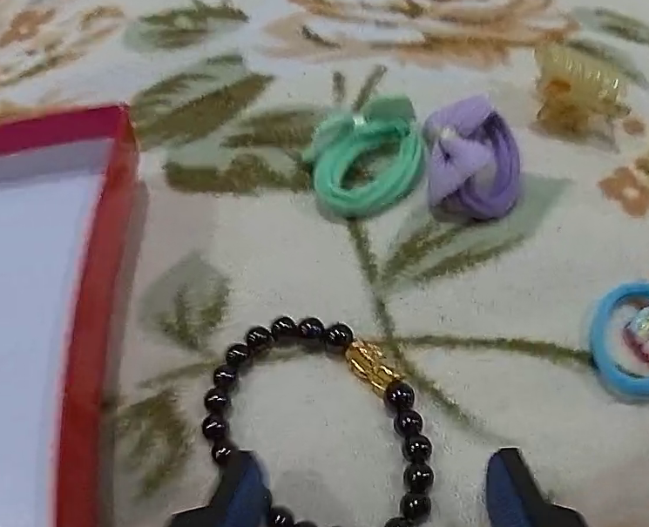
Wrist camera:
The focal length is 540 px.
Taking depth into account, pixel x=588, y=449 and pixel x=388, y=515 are 2.3 inches apart.
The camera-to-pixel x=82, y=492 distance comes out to 4.4 inches.
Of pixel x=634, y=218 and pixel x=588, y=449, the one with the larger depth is pixel x=634, y=218.
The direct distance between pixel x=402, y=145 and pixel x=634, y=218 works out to 3.6 inches.
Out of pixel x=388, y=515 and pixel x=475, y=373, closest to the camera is pixel x=388, y=515.
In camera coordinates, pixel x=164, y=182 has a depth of 7.9 inches.
